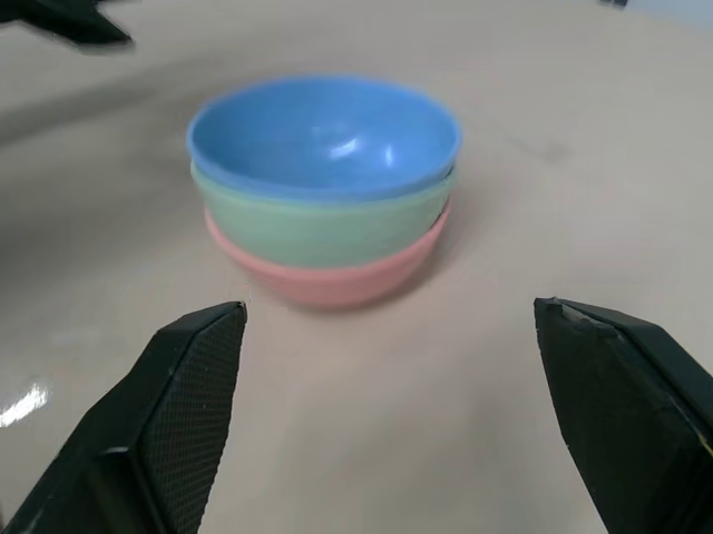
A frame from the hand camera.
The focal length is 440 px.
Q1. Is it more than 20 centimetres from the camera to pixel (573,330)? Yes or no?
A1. No

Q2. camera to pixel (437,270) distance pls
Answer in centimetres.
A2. 26.3 centimetres

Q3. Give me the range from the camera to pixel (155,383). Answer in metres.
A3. 0.064 metres

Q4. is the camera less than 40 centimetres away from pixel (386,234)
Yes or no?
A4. Yes

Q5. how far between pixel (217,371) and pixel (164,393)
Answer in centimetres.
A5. 2.0 centimetres

